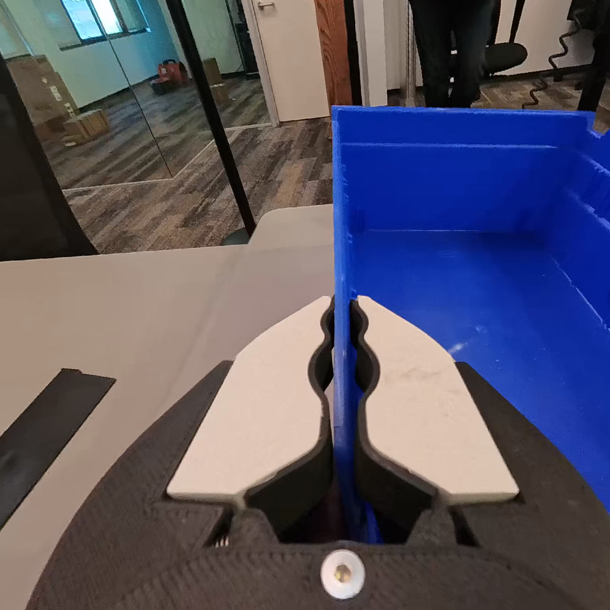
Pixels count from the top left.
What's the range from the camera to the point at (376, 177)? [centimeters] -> Approx. 31.2 cm.
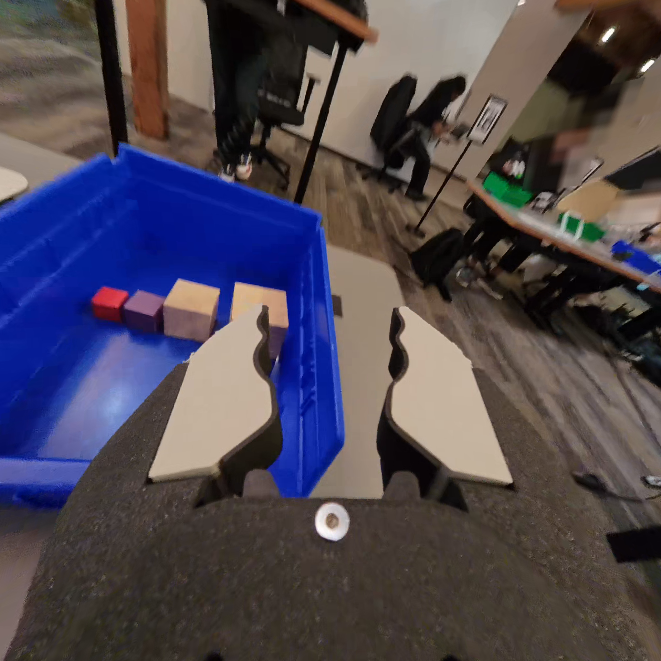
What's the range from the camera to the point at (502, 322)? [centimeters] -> Approx. 226.4 cm.
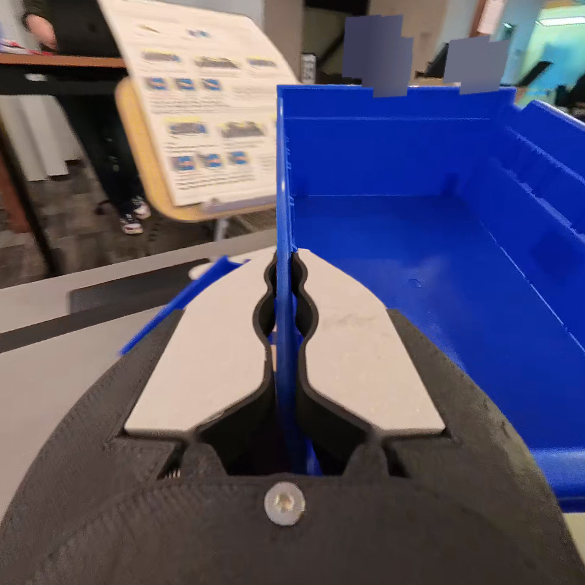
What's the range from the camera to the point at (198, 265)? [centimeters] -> Approx. 63.2 cm.
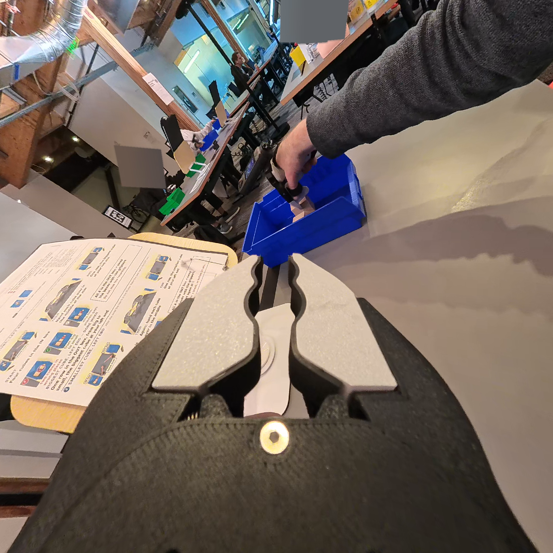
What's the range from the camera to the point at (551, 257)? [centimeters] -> Approx. 27.5 cm.
